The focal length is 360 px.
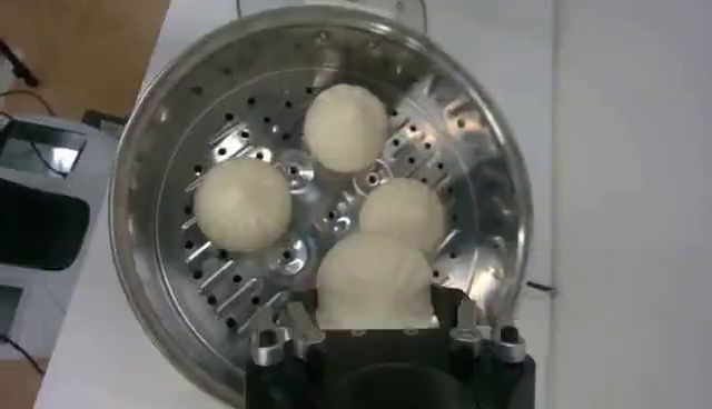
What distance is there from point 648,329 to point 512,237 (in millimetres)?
247

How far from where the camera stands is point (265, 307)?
11.39 inches

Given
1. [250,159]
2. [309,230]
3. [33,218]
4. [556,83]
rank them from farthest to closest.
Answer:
[33,218]
[556,83]
[309,230]
[250,159]

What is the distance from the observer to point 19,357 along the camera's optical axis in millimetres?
779

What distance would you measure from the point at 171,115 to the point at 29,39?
51.31 inches

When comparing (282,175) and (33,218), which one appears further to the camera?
(33,218)

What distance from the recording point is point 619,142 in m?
0.458

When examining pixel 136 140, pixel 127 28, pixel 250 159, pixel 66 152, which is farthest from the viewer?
pixel 127 28

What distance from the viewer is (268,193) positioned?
0.266 metres

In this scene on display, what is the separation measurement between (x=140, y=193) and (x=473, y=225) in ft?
0.866

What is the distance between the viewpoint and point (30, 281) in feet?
2.585

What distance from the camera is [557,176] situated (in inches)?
21.55

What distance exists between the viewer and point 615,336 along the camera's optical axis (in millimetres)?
415

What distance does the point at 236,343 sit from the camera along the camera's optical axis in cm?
27.5

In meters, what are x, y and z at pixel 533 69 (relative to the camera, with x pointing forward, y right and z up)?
(0.585, 0.284, 0.228)

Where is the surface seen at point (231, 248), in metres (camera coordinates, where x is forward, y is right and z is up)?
(0.270, -0.094, -0.029)

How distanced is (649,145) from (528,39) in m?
0.279

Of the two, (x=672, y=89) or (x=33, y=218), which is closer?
(x=672, y=89)

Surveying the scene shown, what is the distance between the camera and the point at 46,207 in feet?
2.561

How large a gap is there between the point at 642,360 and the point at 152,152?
509mm

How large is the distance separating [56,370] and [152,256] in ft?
0.776

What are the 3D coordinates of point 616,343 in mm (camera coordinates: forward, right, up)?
(412, 297, -154)

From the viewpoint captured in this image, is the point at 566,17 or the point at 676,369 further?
the point at 566,17
